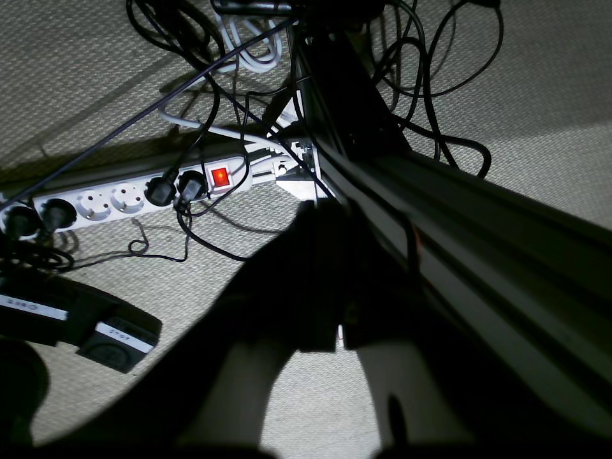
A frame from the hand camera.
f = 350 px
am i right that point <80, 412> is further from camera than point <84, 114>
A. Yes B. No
A. Yes
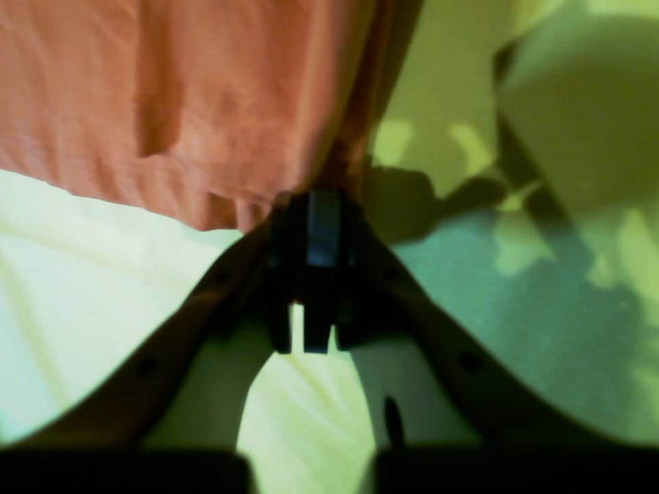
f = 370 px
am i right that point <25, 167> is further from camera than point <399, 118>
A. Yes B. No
A. Yes
